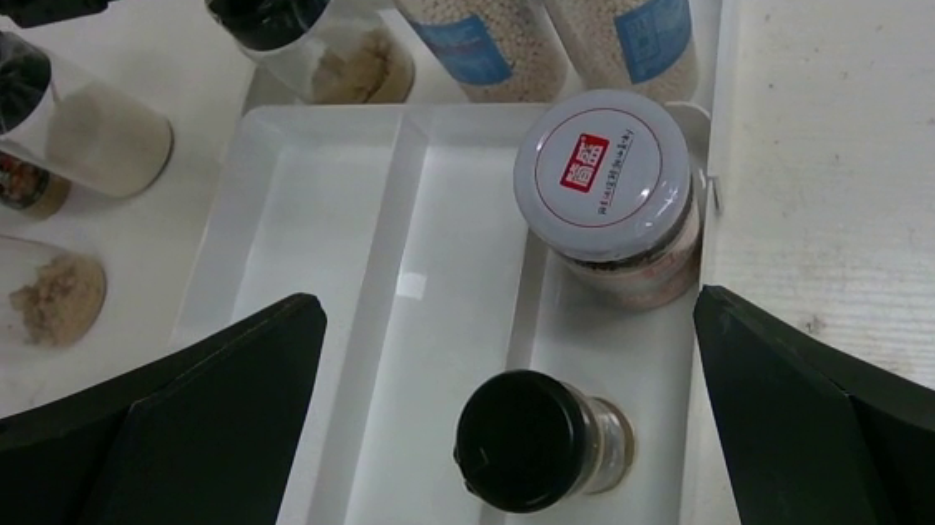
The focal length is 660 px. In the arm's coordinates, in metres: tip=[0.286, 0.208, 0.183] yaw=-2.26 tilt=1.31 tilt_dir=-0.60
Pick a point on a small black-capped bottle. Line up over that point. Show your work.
Small black-capped bottle: at (527, 441)
Where the gripper would land: (634, 403)
Gap right in the image ≈ -0.014 m
Gap up in the image ≈ -0.024 m
Image right, in the arm's axes = (cos(yaw), sin(yaw)) = (cos(-2.26), sin(-2.26)) = (-0.636, -0.772)
Image up, in the arm's axes = (-sin(yaw), cos(yaw)) = (0.772, -0.636)
Move = gap right × image right + gap up × image up = -0.014 × (-0.636, -0.772) + (-0.024) × (0.772, -0.636) = (-0.010, 0.026) m
New position = tip + move = (0.286, 0.208) + (-0.010, 0.026) = (0.276, 0.234) m
Length of the move = √((-0.010)² + 0.026²) = 0.028 m
Lined up to begin with (within 0.02 m)? 0.028 ≥ 0.02, so no
